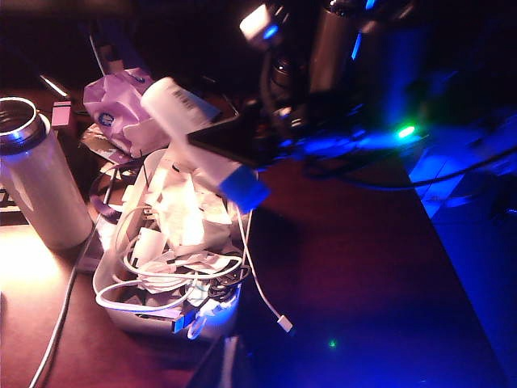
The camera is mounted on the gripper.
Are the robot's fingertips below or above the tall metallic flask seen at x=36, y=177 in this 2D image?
Below
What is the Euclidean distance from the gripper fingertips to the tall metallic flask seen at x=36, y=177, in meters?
About 0.370 m
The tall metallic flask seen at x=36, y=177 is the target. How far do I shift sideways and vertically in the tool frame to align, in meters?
0.230 m left / 0.089 m down
